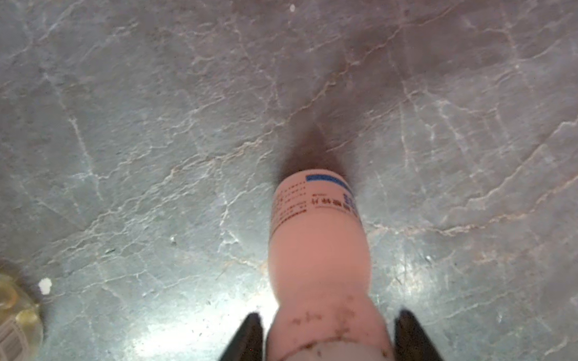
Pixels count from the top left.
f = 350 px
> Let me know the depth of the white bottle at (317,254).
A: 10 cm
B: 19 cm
A
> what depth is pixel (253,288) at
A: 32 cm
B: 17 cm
B
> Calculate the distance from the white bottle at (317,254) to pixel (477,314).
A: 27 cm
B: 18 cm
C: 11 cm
C
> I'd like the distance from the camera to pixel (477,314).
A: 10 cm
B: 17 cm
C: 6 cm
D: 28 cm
B
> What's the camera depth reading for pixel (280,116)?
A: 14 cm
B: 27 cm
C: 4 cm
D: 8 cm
A
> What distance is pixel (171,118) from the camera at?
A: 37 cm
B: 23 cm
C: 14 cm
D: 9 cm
C
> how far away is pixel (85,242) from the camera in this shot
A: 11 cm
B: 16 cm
B
